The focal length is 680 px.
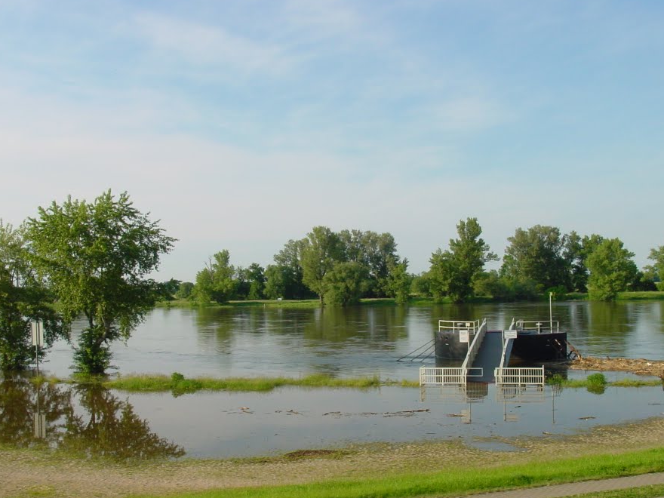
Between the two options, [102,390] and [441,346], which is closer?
[102,390]

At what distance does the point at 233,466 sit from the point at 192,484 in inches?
93.2

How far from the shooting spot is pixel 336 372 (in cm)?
4004

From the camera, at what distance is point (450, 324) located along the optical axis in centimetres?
7369

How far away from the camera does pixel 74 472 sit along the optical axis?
17942 mm

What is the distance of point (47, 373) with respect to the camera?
127ft

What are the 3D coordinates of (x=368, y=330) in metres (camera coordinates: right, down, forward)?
(3.83, 8.58, 70.86)

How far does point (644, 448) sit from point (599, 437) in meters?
2.43

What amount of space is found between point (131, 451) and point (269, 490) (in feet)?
28.2

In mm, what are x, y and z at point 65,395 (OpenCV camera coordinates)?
(-12724, 7004, 32037)

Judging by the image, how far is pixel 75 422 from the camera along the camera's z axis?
26.0 meters

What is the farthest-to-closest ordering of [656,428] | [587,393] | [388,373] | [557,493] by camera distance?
[388,373] > [587,393] > [656,428] > [557,493]

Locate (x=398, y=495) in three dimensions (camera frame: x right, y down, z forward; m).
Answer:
(1.23, 4.59, 12.58)

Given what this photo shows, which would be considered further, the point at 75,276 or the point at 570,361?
the point at 570,361

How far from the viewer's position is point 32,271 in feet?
127

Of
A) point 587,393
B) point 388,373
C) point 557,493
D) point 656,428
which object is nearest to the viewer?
point 557,493

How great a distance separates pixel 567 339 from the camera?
57291mm

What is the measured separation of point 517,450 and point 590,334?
149 feet

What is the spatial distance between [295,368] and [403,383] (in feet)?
34.3

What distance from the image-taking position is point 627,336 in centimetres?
5799

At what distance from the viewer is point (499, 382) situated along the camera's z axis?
32.3 meters

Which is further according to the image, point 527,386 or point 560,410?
point 527,386

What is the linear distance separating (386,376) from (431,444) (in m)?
17.8
